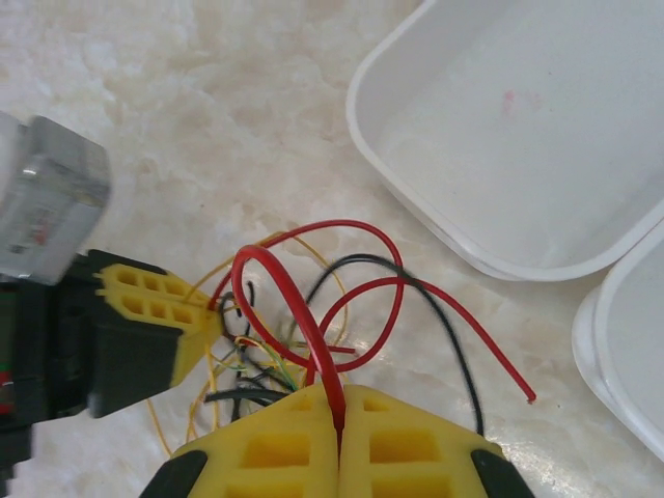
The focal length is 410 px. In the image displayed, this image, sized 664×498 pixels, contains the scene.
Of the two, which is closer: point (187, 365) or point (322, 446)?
point (322, 446)

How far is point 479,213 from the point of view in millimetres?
256

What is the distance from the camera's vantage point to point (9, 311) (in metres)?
0.144

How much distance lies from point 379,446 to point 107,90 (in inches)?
14.88

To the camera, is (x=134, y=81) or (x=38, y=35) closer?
(x=134, y=81)

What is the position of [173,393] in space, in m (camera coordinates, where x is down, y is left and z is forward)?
(0.091, 0.103, 0.264)

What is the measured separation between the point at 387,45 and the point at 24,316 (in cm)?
21.4

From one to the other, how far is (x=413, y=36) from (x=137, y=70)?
0.240 meters

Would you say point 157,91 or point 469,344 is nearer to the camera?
point 469,344

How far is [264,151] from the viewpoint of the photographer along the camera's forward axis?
299mm

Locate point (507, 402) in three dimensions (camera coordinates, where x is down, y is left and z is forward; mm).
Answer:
(84, -99, 229)

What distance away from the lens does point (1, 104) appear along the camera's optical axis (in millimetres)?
361

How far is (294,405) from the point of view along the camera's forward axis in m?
0.080

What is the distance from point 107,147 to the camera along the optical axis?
1.073ft

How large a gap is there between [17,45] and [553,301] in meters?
0.498

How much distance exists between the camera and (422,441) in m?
0.070

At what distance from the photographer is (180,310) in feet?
0.635
